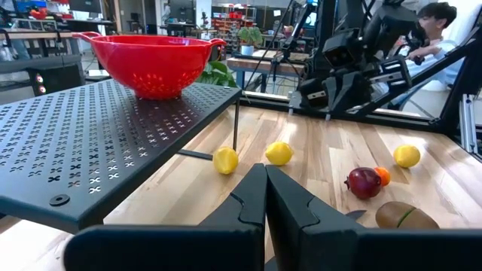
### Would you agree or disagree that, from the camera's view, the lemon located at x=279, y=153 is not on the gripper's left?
agree

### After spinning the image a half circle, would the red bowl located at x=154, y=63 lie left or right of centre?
right

